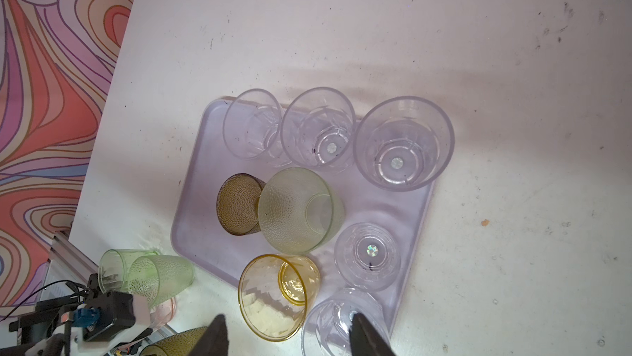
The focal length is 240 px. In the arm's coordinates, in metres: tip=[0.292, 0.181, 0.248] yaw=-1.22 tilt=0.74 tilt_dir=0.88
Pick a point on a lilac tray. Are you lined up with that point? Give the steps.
Lilac tray: pixel (222, 252)
Spot straight below the gripper: (357, 262)
Offset right in the image ≈ -0.217 m
Offset up in the image ≈ 0.005 m
Image right, in the arm's axes = (cos(yaw), sin(yaw)) = (cos(-1.22), sin(-1.22)) = (0.344, -0.939)
Image up, in the arm's axes = (-sin(yaw), cos(yaw)) = (0.939, 0.344)
Move = offset right × image right + offset up × image up = -0.217 × (0.344, -0.939) + 0.005 × (0.939, 0.344) = (-0.070, 0.205) m
New position = tip + move = (0.292, 0.181) + (-0.070, 0.205) = (0.222, 0.386) m
Distance to move = √((-0.070)² + 0.205²) = 0.217 m
Lined up (within 0.02 m)? 0.217 ≥ 0.02, so no
